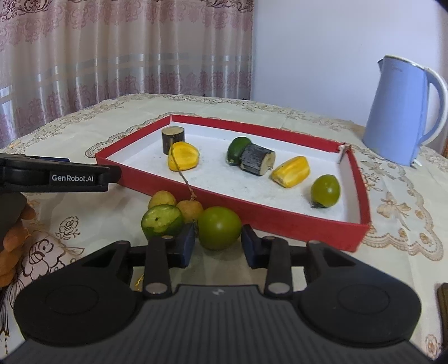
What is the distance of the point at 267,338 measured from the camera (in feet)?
0.122

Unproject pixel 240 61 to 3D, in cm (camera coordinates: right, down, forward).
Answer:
(15.5, -78.1, 125.1)

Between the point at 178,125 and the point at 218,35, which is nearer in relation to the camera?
the point at 178,125

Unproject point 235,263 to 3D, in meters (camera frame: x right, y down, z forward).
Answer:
(0.014, 0.068, 0.157)

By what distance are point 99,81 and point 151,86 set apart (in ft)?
0.973

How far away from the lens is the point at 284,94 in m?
1.212

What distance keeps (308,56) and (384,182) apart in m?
1.059

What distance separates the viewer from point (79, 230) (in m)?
0.172

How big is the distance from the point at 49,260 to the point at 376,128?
583 millimetres

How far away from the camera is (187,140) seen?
35.3cm

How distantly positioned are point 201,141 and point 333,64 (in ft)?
3.468

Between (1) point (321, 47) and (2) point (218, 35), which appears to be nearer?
(1) point (321, 47)

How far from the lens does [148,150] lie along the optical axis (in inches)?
12.70

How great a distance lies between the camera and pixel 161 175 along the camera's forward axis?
26.1cm

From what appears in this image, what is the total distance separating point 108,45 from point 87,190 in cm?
100.6

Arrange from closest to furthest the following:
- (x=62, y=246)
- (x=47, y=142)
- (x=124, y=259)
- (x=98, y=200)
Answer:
(x=124, y=259), (x=62, y=246), (x=98, y=200), (x=47, y=142)

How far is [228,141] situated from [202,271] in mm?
245

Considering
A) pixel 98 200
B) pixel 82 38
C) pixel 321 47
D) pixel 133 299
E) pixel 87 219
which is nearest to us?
pixel 133 299

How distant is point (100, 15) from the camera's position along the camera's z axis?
2.027 feet

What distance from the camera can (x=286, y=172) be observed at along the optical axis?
240 mm

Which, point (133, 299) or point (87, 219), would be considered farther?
point (87, 219)

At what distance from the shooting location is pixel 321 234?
0.160 meters

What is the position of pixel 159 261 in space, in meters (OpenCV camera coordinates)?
(-0.022, 0.031, 0.072)
